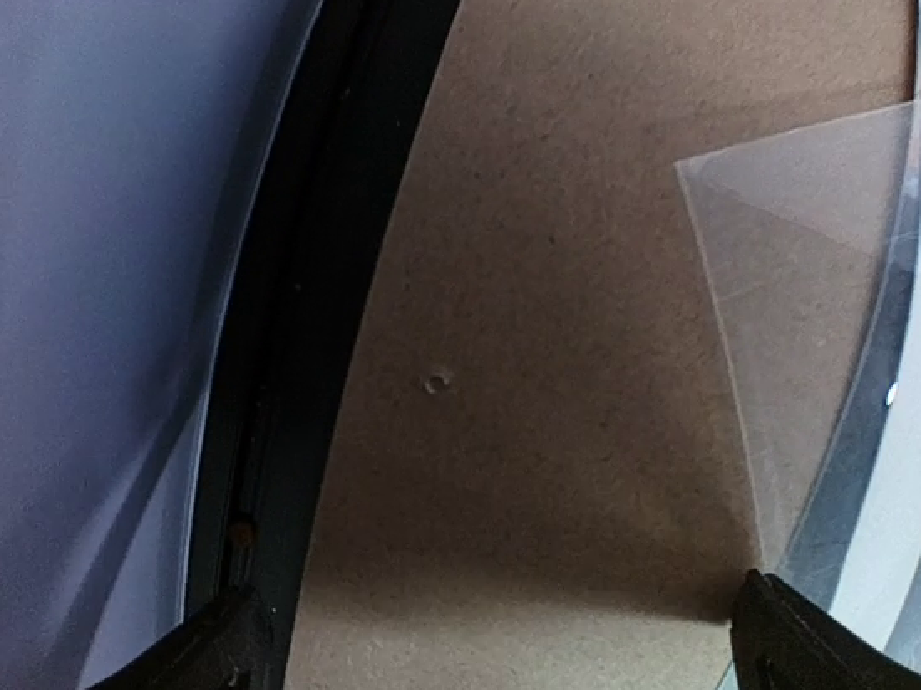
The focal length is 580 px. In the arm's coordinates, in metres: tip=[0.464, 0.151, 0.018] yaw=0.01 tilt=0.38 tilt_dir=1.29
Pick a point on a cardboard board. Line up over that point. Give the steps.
Cardboard board: pixel (535, 536)
Where the gripper would land: (503, 621)
Gap right in the image ≈ 0.005 m
Gap up in the image ≈ 0.018 m
Image right, in the arm's axes = (cos(yaw), sin(yaw)) = (cos(0.01), sin(0.01)) = (1.000, 0.010)
Image up, in the arm's axes = (-sin(yaw), cos(yaw)) = (-0.010, 1.000)
Move = gap right * image right + gap up * image up = 0.005 * (1.000, 0.010) + 0.018 * (-0.010, 1.000) = (0.005, 0.018) m
New position = tip + move = (0.464, 0.151) + (0.005, 0.018) = (0.469, 0.169) m
Length of the move = sqrt(0.005^2 + 0.018^2) = 0.019 m
Already lined up (within 0.02 m)? 0.019 < 0.02, so yes
